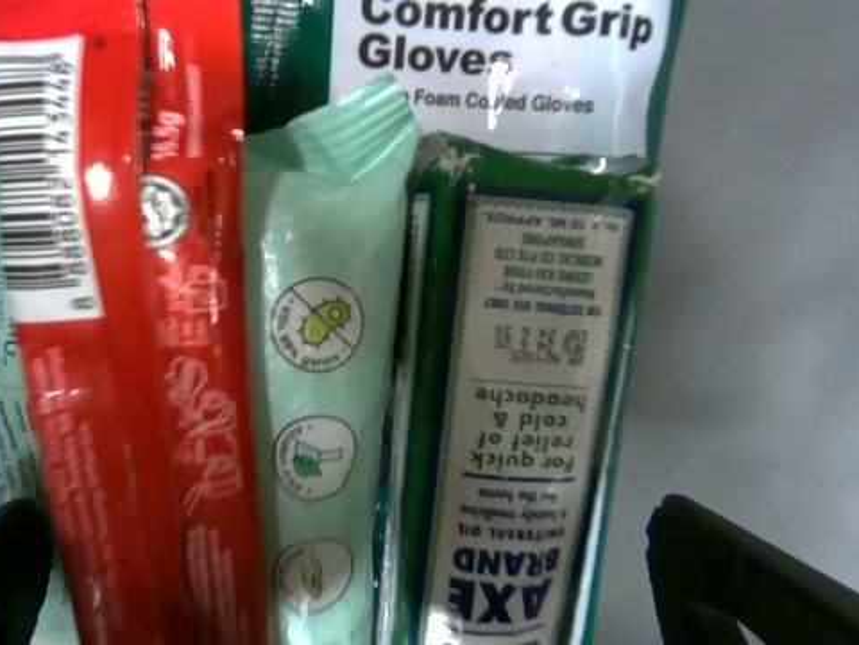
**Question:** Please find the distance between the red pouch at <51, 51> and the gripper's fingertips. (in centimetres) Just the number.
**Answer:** 7.9

